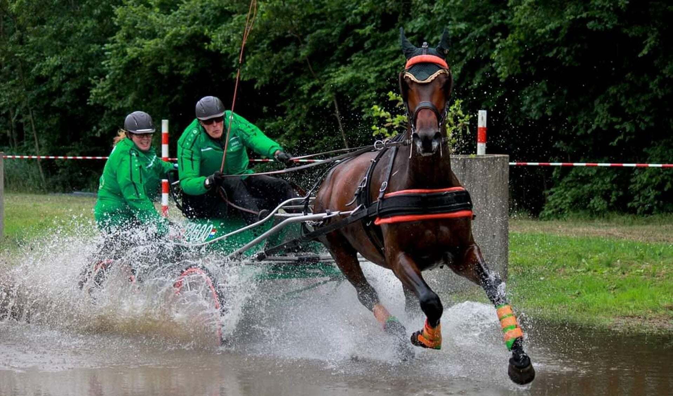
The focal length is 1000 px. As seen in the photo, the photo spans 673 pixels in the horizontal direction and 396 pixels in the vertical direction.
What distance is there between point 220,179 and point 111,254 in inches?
44.4

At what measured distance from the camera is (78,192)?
995 inches

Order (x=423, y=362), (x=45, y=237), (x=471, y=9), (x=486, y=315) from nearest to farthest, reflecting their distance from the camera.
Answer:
(x=423, y=362) < (x=486, y=315) < (x=45, y=237) < (x=471, y=9)

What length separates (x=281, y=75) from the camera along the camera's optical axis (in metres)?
20.9

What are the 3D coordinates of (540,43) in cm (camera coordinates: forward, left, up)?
(1594, -325, 246)

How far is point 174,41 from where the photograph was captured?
904 inches

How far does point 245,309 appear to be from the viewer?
766 centimetres

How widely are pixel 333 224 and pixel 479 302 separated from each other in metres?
2.64

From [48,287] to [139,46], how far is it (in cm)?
1671

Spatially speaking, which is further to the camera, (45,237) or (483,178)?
(45,237)

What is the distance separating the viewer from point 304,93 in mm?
20297

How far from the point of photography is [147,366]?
257 inches

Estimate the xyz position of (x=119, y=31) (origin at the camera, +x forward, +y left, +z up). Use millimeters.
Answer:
(25156, 5460, 4189)

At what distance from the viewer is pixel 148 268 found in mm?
7734

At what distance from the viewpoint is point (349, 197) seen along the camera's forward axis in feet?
22.8

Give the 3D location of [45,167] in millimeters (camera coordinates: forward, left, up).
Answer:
(29172, 8492, 875)

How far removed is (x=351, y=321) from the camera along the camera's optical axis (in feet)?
25.7

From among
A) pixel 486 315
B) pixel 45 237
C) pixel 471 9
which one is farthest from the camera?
pixel 471 9

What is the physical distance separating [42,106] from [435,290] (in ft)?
73.8

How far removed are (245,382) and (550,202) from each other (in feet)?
37.0

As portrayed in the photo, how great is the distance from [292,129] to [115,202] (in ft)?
40.5

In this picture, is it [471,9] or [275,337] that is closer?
[275,337]

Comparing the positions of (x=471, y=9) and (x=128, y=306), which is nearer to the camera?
(x=128, y=306)
